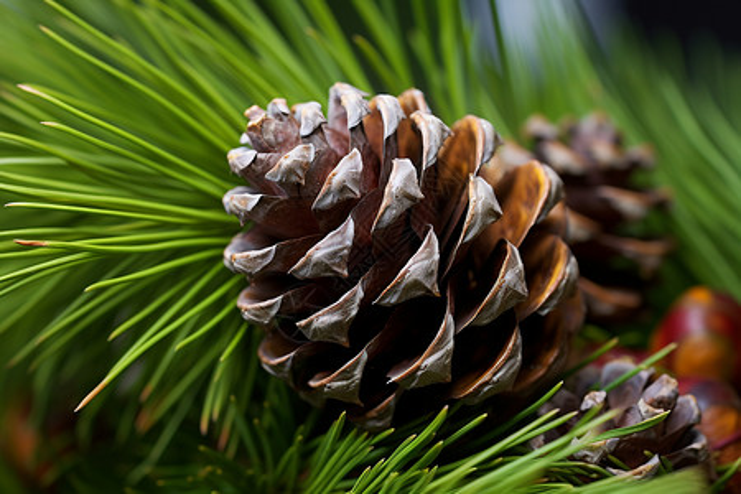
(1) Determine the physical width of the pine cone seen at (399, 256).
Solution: Approx. 0.059 m.
